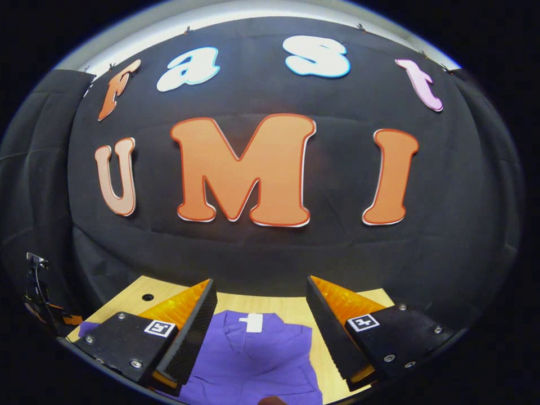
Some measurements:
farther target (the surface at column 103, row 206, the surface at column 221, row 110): The surface at column 103, row 206
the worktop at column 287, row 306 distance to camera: 56.9 centimeters
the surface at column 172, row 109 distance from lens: 38.5 centimeters
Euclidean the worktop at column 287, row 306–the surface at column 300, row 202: 46.0 centimeters
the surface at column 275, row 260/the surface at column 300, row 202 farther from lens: The surface at column 275, row 260
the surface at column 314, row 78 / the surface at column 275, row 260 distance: 59.4 centimeters
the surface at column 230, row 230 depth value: 48.3 centimeters
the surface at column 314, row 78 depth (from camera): 34.4 centimeters
